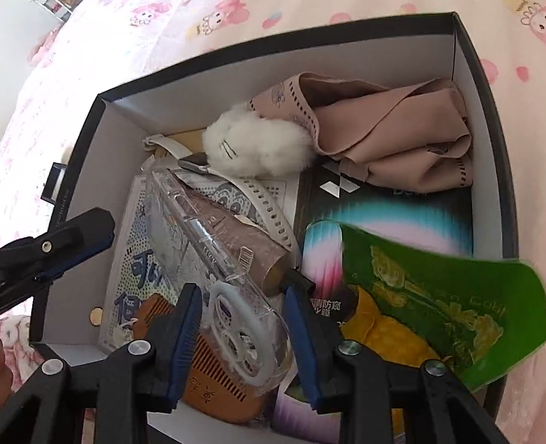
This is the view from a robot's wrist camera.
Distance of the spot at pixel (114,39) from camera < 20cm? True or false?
False
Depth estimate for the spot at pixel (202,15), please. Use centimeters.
~36.5cm
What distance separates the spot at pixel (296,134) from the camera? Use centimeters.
~16.5cm
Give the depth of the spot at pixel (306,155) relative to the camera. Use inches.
~6.6in
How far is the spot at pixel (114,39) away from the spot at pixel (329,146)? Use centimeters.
~51.4cm
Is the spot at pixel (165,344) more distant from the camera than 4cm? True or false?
True
